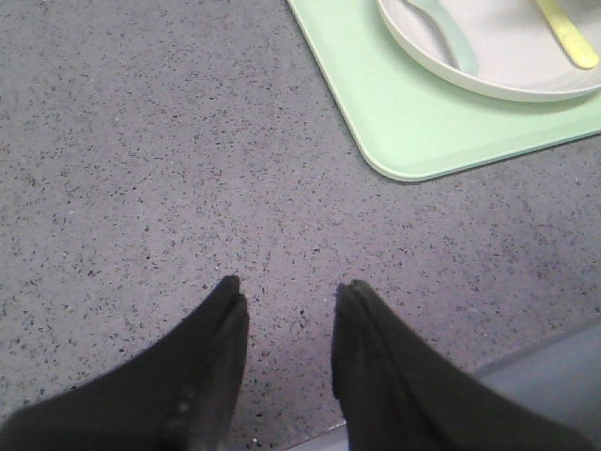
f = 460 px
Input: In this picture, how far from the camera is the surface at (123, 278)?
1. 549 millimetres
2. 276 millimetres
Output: 2. 276 millimetres
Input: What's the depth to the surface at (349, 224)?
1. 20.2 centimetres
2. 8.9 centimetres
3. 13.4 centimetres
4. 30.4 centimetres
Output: 4. 30.4 centimetres
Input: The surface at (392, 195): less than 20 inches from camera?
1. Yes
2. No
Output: 1. Yes
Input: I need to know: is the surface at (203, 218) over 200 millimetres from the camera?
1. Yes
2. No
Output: 1. Yes
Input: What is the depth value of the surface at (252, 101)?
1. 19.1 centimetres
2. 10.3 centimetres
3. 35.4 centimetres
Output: 3. 35.4 centimetres
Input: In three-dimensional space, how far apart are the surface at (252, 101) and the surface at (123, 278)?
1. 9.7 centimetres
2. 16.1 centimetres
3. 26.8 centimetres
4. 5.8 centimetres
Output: 2. 16.1 centimetres
